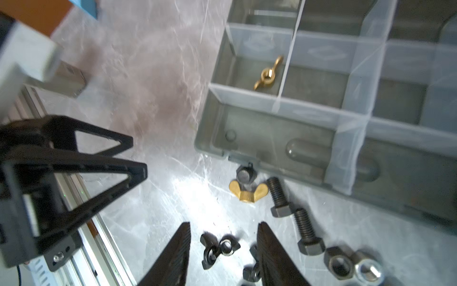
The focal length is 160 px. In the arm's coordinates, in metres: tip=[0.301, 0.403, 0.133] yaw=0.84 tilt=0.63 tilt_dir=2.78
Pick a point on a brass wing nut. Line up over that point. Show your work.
Brass wing nut: pixel (248, 197)
Where the gripper would land: (243, 193)
Error right in the image ≈ 0.005 m
Error up in the image ≈ -0.003 m
Image right, in the arm's axes = (cos(yaw), sin(yaw)) = (cos(0.84), sin(0.84)) = (0.667, 0.745)
Image up, in the arm's axes = (-sin(yaw), cos(yaw)) = (-0.745, 0.667)
Move = error right * image right + error up * image up = 0.005 * (0.667, 0.745) + (-0.003) * (-0.745, 0.667) = (0.006, 0.002) m
Goal = tip + move = (0.301, 0.403) + (0.006, 0.002) = (0.307, 0.405) m
Length of the move = sqrt(0.006^2 + 0.002^2) = 0.006 m
Lined up already (within 0.02 m)? 0.006 < 0.02, so yes
